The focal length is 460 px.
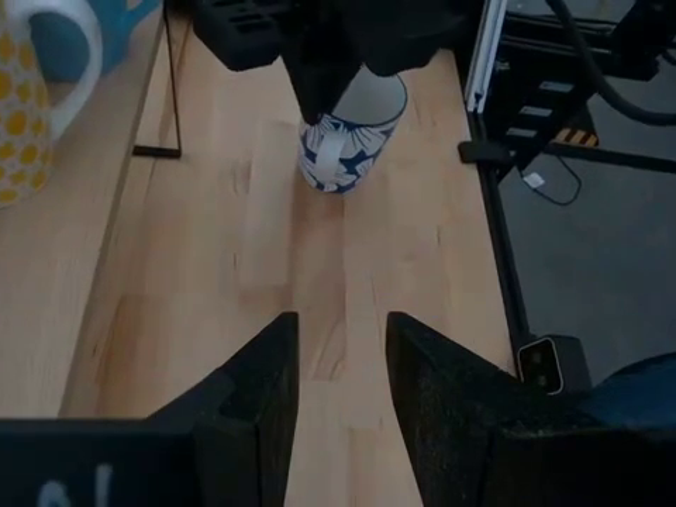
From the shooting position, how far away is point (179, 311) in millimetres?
364

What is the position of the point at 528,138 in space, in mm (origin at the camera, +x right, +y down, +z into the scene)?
(298, -180, 734)

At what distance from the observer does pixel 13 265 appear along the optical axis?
20.7cm

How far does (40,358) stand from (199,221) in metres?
0.229

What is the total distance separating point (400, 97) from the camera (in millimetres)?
398

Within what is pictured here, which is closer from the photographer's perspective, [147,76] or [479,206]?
[147,76]

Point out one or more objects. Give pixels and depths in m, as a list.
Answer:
- blue-patterned white mug (351, 134): 0.371 m

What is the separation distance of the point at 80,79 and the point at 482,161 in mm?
415

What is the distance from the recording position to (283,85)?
513 mm

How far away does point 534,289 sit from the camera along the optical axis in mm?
1486

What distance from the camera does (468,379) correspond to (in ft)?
0.238

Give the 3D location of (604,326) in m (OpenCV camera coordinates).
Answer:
(0.835, 0.228, 1.477)

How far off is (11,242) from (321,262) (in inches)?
9.81

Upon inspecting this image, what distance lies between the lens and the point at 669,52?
67.4cm

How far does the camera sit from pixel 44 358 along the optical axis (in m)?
0.192

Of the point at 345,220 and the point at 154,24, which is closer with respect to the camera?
the point at 154,24

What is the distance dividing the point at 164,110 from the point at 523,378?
42.3 centimetres
